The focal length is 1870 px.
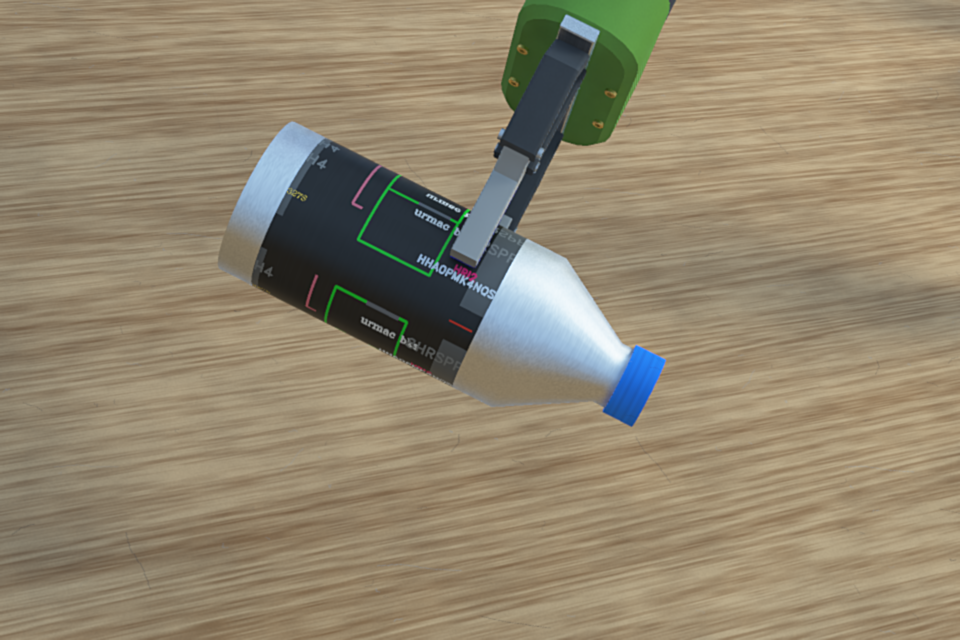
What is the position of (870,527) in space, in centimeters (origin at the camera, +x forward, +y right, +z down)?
(89.2, 18.6, 9.9)

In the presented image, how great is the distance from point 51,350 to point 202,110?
0.254 m

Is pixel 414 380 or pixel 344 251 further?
pixel 414 380

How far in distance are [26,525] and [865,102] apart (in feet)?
2.332

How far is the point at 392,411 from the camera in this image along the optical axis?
0.892 metres

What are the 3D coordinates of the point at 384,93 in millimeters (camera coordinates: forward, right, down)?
(1150, -59, -139)

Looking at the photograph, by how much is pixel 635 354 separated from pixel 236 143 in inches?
15.93

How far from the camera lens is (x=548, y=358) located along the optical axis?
2.359 feet

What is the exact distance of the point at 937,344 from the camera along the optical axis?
103.9 centimetres

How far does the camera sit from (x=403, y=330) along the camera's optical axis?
2.368ft

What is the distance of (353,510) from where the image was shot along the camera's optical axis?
0.829 meters

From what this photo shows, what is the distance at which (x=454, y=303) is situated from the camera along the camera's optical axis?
714mm

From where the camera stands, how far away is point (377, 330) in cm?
72.7

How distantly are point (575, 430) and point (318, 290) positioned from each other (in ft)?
0.735

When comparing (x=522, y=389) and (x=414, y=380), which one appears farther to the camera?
(x=414, y=380)

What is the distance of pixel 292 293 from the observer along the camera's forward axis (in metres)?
0.732

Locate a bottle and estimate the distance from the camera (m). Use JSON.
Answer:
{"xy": [420, 296], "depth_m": 0.715}
